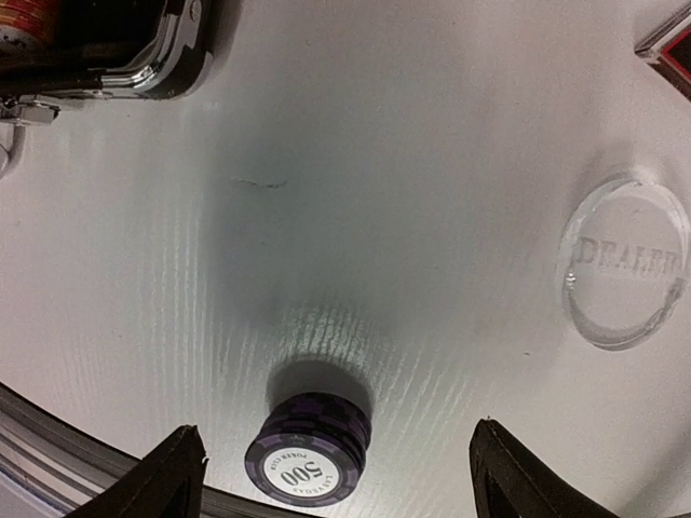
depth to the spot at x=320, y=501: 11.5 cm
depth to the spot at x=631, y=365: 12.0 cm
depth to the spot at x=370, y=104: 10.5 cm
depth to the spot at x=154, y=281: 12.6 cm
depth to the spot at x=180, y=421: 14.3 cm
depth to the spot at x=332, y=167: 11.1 cm
